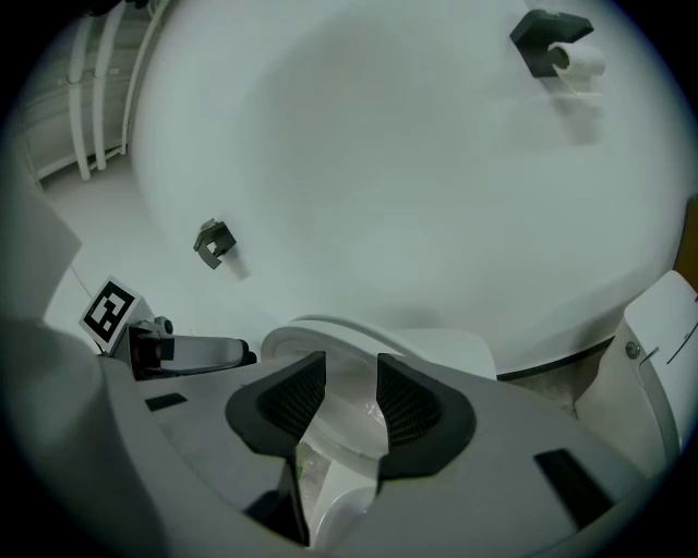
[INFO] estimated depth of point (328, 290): 53.4 cm
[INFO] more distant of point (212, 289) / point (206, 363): point (212, 289)
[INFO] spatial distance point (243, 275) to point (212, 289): 49.5 cm
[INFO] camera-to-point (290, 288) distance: 59.6 cm
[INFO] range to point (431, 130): 22.8 cm
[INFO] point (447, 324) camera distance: 45.4 cm
